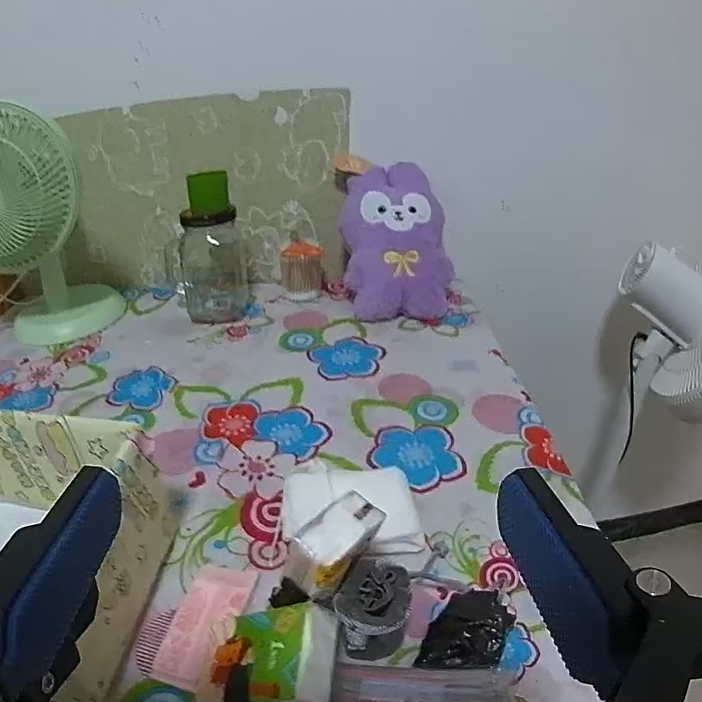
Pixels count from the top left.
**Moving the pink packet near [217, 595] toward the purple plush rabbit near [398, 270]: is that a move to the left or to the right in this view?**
right

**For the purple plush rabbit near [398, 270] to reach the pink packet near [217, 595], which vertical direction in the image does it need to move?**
down

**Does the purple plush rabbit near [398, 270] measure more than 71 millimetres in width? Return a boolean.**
true

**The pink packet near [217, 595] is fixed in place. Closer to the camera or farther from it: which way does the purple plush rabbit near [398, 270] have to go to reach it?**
closer

